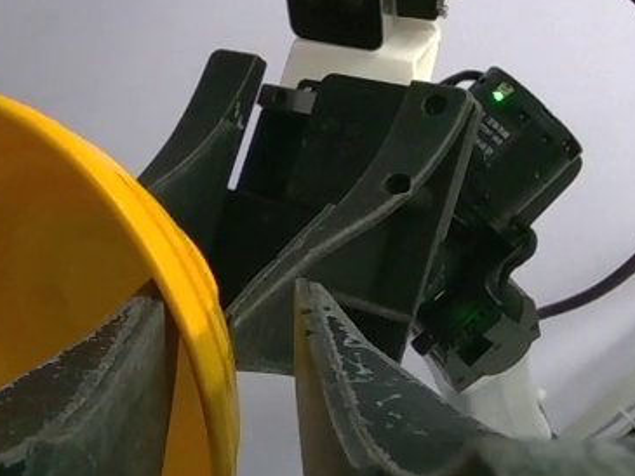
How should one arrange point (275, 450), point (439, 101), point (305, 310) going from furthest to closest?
point (275, 450)
point (439, 101)
point (305, 310)

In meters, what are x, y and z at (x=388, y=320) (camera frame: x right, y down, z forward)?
(0.022, 0.026, 0.245)

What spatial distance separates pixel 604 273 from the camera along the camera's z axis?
836 mm

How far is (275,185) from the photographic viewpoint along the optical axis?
29.0 cm

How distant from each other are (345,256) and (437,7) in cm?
11.1

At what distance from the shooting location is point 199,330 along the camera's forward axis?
12.8 cm

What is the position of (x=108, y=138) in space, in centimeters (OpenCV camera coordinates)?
(-21.2, -10.1, 74.4)

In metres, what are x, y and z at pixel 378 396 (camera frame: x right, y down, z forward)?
(0.007, 0.018, 0.088)

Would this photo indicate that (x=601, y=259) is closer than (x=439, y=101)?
No

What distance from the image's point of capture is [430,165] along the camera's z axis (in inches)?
9.23

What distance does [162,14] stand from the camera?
73.5cm

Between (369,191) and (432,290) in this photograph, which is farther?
(432,290)

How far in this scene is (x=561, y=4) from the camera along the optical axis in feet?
2.608

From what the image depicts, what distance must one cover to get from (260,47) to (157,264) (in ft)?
2.137

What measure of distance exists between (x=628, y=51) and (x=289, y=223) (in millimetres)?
669

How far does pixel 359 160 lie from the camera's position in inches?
10.52

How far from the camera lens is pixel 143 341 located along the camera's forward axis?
0.348ft

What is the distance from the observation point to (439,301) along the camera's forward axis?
38.5 centimetres

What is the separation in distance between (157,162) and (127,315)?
14.3 centimetres

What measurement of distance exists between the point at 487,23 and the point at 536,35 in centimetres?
5.5

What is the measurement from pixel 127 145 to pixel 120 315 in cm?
66.0

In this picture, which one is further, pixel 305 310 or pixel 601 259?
pixel 601 259

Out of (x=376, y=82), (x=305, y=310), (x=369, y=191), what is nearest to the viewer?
(x=305, y=310)
